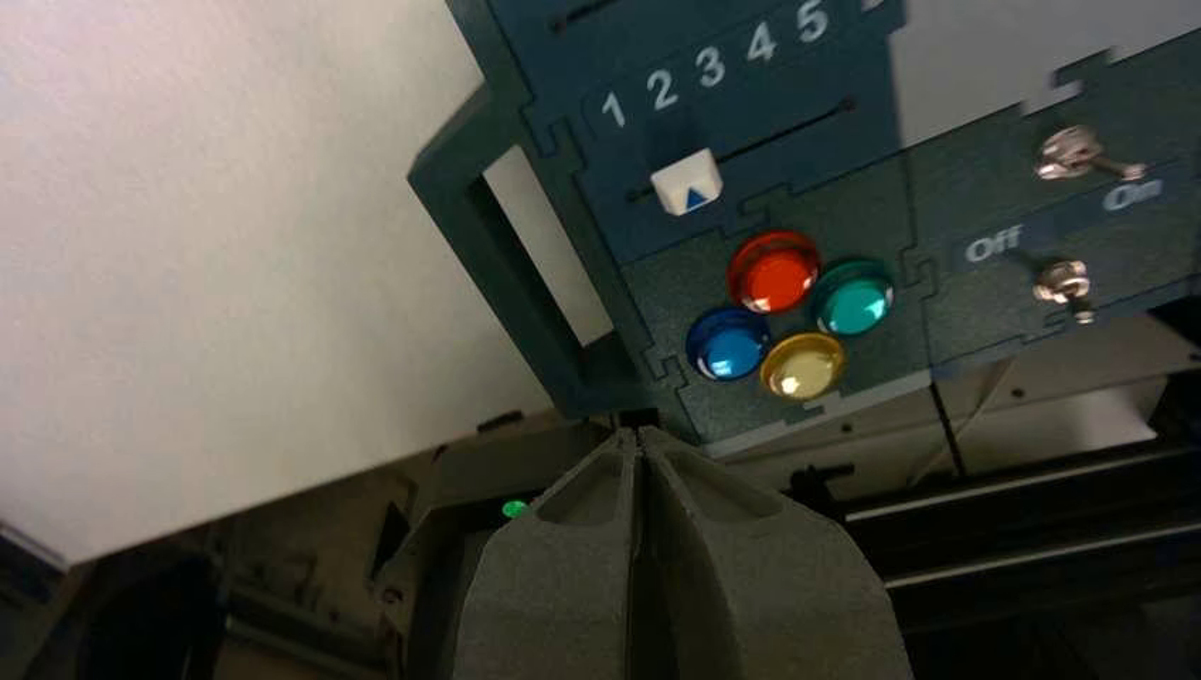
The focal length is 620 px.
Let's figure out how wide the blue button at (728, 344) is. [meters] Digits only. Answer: 0.032
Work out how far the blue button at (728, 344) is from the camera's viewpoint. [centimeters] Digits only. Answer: 22.9
